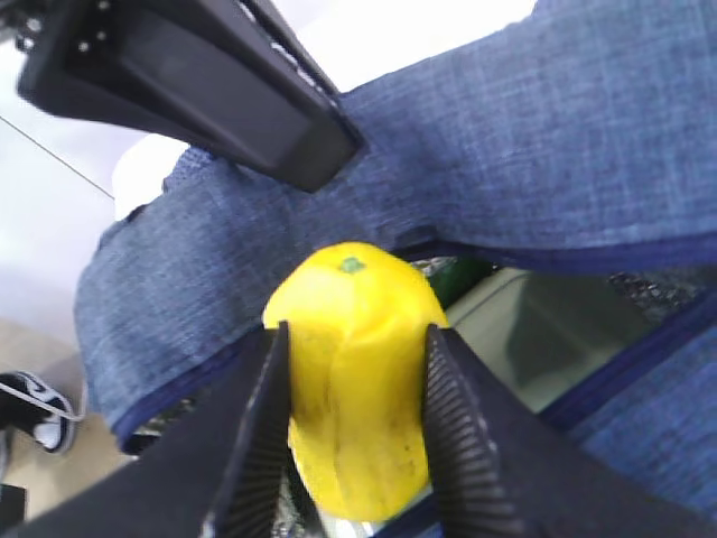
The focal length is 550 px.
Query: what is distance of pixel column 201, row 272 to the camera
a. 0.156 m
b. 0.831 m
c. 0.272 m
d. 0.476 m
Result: a. 0.156 m
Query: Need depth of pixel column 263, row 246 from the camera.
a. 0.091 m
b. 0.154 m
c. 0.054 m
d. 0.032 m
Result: b. 0.154 m
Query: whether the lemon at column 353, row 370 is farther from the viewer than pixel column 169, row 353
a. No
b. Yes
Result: a. No
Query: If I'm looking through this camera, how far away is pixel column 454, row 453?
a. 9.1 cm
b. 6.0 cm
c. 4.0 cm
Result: a. 9.1 cm
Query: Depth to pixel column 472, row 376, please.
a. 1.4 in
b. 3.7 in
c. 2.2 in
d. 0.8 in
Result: b. 3.7 in
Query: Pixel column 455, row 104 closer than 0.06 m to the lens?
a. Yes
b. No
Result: b. No
